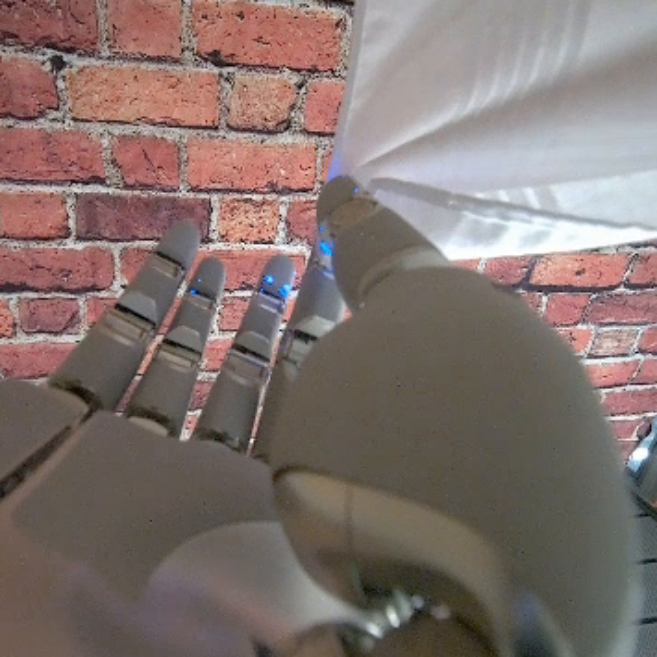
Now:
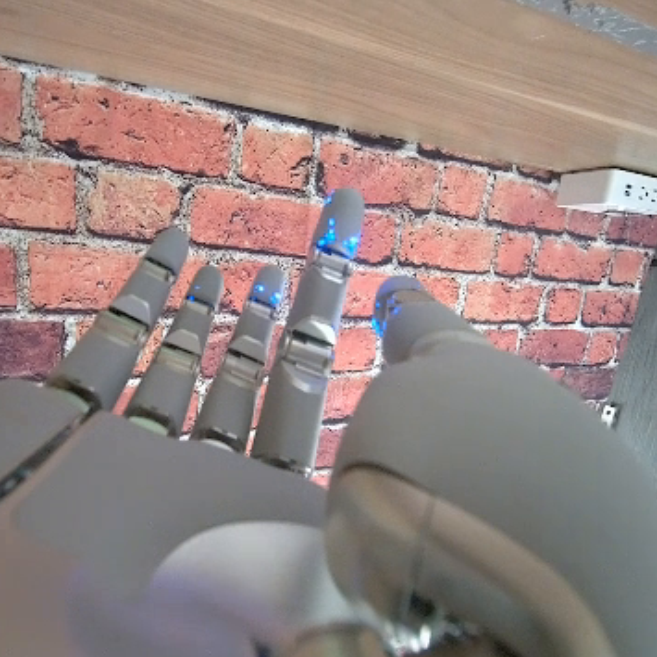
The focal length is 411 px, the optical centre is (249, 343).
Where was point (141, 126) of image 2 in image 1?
[268, 32]
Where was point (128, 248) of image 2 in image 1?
[256, 139]
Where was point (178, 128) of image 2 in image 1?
[297, 30]
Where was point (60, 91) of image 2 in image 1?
[208, 10]
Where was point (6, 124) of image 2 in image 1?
[171, 44]
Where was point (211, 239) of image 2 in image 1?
[321, 127]
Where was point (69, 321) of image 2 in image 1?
[213, 198]
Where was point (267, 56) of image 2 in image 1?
out of view
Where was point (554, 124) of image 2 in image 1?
out of view
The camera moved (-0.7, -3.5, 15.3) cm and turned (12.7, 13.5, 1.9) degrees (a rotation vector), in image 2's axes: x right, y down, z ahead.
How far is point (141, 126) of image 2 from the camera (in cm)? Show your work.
In image 1: (268, 32)
Lens distortion: small, but non-square pixels can throw off triangulation
Depth ≈ 40.6 cm
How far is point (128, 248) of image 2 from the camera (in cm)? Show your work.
In image 1: (256, 139)
Lens distortion: small, but non-square pixels can throw off triangulation
Depth ≈ 42.3 cm
